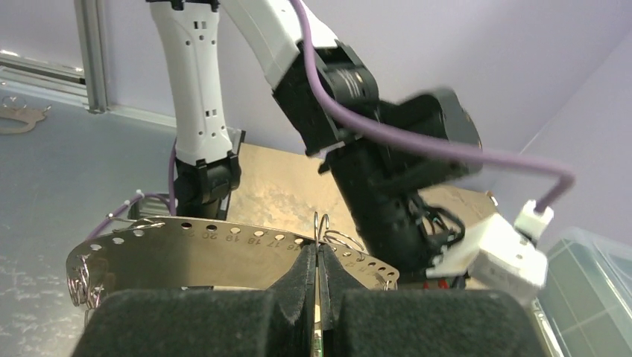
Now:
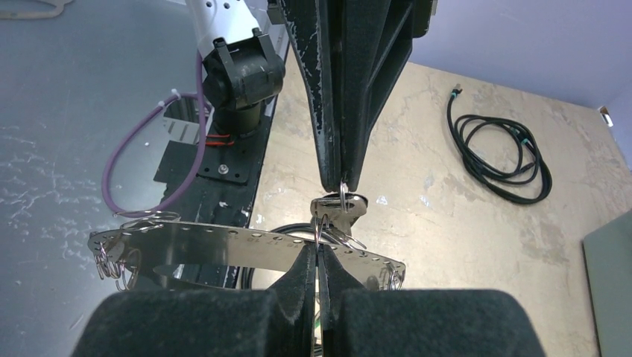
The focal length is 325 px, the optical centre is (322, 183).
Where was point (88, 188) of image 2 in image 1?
[50, 283]
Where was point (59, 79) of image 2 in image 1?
[27, 184]
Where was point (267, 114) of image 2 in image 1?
[223, 208]
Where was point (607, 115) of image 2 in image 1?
[492, 197]
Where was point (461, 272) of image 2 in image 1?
hidden
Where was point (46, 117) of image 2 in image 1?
[11, 219]
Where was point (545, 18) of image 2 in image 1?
hidden
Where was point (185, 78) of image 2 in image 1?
[149, 181]
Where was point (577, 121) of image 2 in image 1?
[471, 202]
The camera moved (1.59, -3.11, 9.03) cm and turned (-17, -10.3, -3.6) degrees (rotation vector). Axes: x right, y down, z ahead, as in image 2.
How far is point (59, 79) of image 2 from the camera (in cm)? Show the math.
Match in image 1: (27, 184)
Lens distortion: small
Corrected for the turn = (27, 184) rotated by (17, 10.3, 3.6) degrees = (112, 75)
Shift in x = 112 − 59 = 53 px
Pixels from centre = 112 − 322 = -210 px
Depth = (focal length × move right − pixels from centre × move ahead) ÷ shift = (325 × 1.59 − (-210) × 9.03) ÷ 53 = (516.75 − (-1896.3)) ÷ 53 = 2413.05 ÷ 53 = 45.5 cm
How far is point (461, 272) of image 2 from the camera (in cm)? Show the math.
Match in image 1: hidden, so can't triangulate
Depth by eye ≈ 44.5 cm
